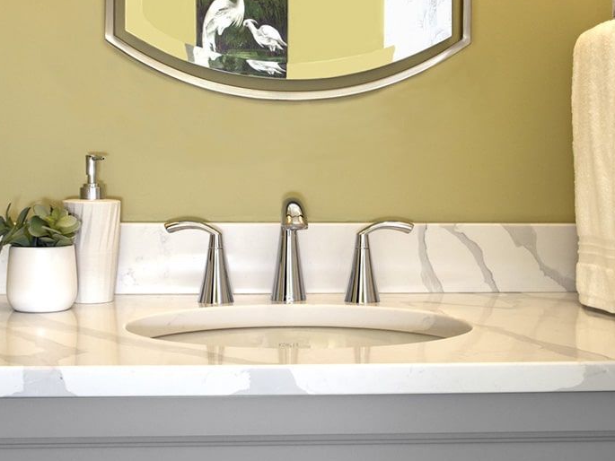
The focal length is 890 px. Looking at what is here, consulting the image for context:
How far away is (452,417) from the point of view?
96cm

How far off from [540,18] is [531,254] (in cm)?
40

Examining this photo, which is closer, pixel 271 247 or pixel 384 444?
pixel 384 444

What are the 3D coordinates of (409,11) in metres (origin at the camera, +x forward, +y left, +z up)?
(1.48, -0.17, 0.37)

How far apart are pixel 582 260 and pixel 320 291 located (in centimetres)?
42

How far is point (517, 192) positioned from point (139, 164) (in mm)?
640

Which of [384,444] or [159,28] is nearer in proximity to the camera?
[384,444]

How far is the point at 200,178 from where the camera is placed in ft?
4.84

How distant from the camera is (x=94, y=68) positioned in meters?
1.46

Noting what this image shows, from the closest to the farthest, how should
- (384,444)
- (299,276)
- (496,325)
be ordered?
(384,444) → (496,325) → (299,276)

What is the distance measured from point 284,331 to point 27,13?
665 millimetres

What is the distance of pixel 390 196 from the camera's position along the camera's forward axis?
1.50 metres

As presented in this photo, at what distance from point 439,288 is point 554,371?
0.55 meters

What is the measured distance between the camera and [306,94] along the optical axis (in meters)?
1.48

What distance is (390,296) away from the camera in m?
1.47

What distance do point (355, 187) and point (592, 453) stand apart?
647 millimetres

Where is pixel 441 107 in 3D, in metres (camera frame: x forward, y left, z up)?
(1.50, -0.23, 0.21)

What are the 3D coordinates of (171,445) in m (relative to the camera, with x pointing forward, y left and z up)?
(0.94, 0.14, -0.23)

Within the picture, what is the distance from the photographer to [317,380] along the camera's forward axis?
925mm

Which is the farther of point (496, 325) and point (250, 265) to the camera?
point (250, 265)

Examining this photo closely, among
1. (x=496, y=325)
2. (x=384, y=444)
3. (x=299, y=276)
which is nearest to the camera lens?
(x=384, y=444)

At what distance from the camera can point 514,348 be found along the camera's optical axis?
103cm

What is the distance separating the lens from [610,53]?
121 centimetres
